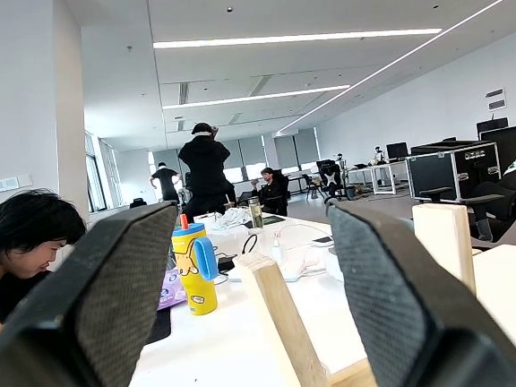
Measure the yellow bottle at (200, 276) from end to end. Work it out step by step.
Real size: about 20.4 cm
Endpoints: (188, 229), (209, 312)
Size in the image = sqrt((209 - 188)^2 + (312 - 229)^2) = 86 px
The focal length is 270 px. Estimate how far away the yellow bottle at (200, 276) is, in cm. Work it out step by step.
Depth = focal length * real size / size in the image = 270 * 20.4 / 86 = 64.0 cm
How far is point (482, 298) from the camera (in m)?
0.47
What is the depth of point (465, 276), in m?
0.21
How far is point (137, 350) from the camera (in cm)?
7.2
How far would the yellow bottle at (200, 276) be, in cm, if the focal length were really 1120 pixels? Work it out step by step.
Depth = focal length * real size / size in the image = 1120 * 20.4 / 86 = 265.7 cm
